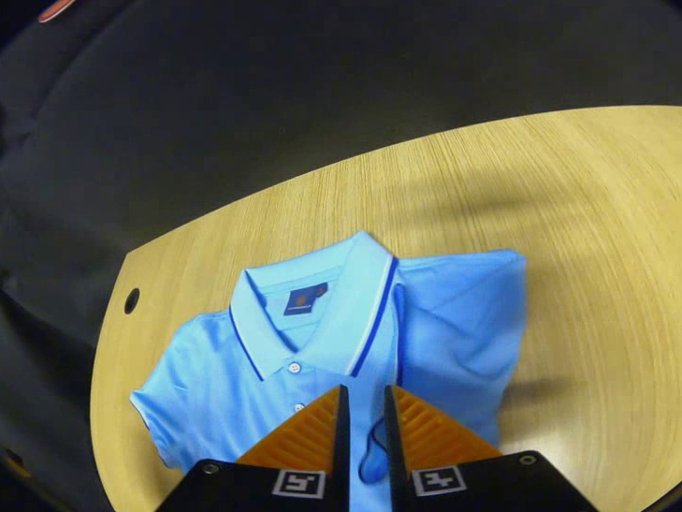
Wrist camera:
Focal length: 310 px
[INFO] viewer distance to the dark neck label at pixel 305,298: 24 centimeters.
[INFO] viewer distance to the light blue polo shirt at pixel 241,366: 23 centimeters.
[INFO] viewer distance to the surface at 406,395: 13 centimeters.
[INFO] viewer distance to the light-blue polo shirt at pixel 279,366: 22 centimeters.
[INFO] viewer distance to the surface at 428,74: 20 centimeters.
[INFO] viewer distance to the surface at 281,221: 32 centimeters.
